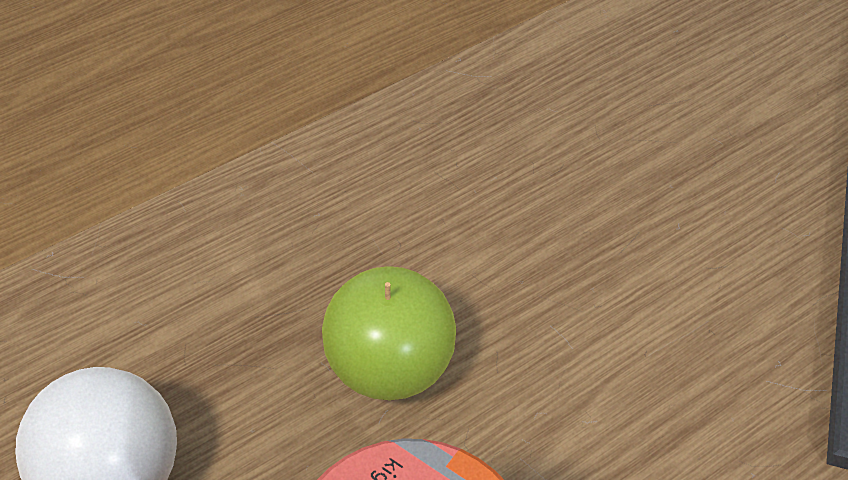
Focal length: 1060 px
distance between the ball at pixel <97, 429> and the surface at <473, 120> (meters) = 0.30
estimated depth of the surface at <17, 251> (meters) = 1.50
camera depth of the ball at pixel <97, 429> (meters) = 0.43
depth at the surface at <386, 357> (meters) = 0.47
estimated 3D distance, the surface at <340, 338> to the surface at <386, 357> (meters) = 0.02
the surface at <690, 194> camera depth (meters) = 0.59
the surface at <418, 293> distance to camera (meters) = 0.48
